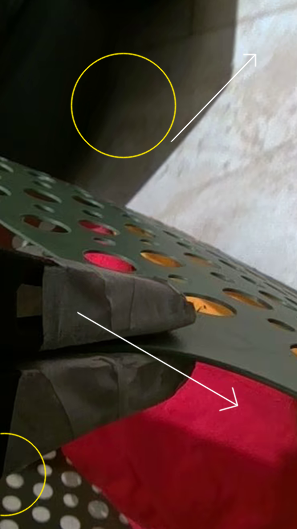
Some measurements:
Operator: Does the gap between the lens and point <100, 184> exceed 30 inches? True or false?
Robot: False
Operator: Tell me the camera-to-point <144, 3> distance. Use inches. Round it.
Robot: 22 inches
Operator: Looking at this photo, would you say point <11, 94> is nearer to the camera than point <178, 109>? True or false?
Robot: True
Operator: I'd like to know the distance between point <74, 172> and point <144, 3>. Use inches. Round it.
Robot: 8 inches
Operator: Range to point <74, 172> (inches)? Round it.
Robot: 23 inches
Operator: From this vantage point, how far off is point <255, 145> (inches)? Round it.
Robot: 18 inches
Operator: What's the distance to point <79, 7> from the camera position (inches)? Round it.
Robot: 21 inches
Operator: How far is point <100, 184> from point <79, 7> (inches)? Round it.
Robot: 7 inches
